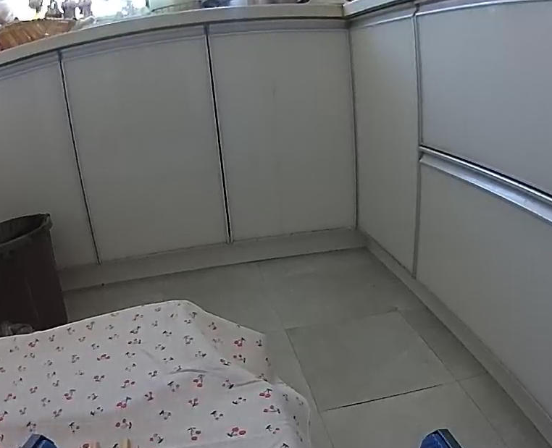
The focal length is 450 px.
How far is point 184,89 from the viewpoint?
3.902 ft

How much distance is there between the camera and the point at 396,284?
1228 millimetres

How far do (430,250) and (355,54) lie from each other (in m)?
0.617

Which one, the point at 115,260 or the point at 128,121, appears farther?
the point at 115,260

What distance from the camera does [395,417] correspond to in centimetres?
73.5

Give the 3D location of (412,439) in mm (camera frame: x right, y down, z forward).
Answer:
(244, 359, 678)

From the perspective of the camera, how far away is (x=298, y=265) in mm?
1383

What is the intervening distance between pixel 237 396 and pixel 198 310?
20.5 centimetres

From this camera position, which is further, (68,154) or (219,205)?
(219,205)

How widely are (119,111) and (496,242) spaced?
0.988 metres

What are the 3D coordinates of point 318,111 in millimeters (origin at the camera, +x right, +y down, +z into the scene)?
(126, -335, 1285)

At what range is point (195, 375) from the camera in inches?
18.44

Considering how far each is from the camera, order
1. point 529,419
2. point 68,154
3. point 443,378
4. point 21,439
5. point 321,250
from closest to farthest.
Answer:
point 21,439
point 529,419
point 443,378
point 68,154
point 321,250

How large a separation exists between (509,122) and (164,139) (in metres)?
0.896

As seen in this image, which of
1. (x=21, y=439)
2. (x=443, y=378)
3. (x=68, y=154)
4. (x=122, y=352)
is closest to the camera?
(x=21, y=439)

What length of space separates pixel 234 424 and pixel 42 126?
3.505 ft

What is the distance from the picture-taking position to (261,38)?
1190mm

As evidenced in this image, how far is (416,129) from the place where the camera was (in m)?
0.964

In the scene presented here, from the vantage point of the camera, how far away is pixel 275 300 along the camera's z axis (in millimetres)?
1184

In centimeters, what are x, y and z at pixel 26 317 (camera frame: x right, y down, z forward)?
(-63.9, 21.7, 99.8)

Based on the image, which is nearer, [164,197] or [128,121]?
[128,121]

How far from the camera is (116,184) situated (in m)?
1.228

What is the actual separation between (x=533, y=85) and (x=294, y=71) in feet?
2.523
